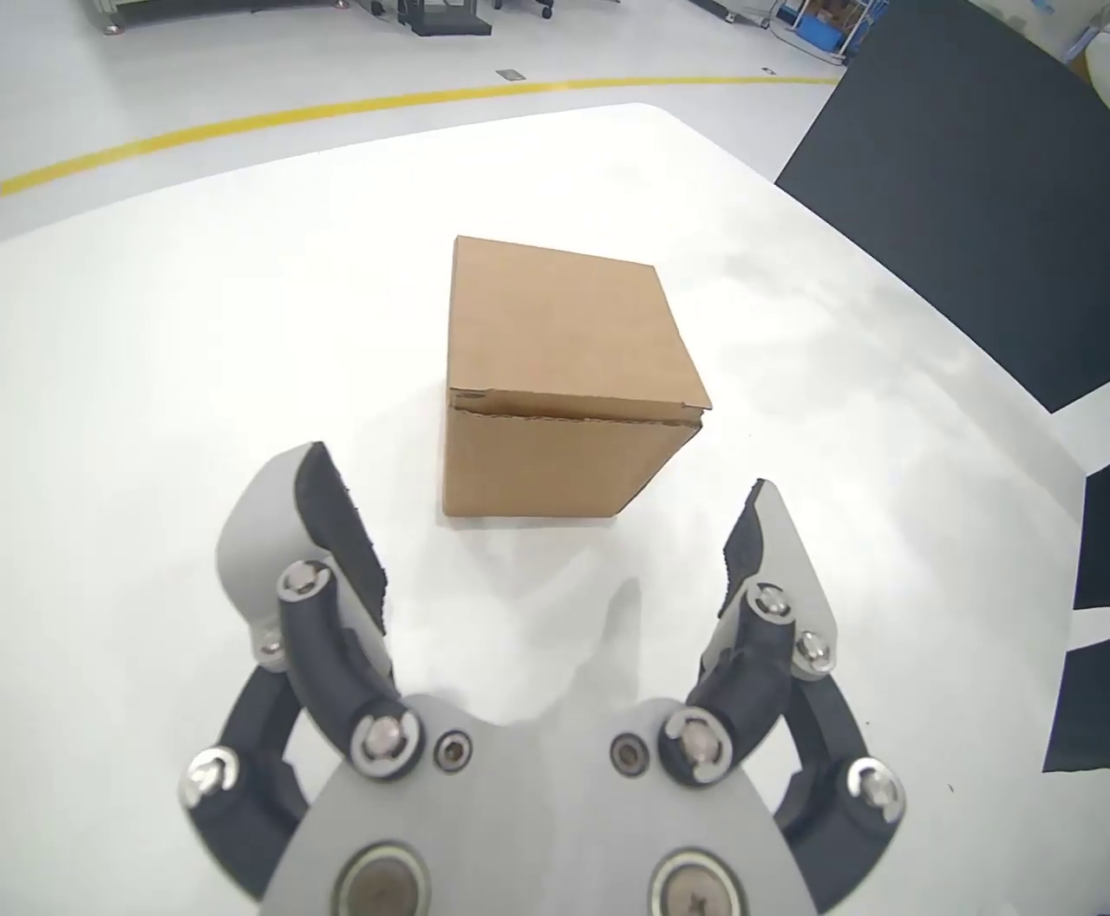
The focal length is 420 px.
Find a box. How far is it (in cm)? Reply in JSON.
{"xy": [576, 389], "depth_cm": 12.2}
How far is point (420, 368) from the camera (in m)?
0.224
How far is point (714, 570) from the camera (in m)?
0.203
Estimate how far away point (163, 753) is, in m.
0.127
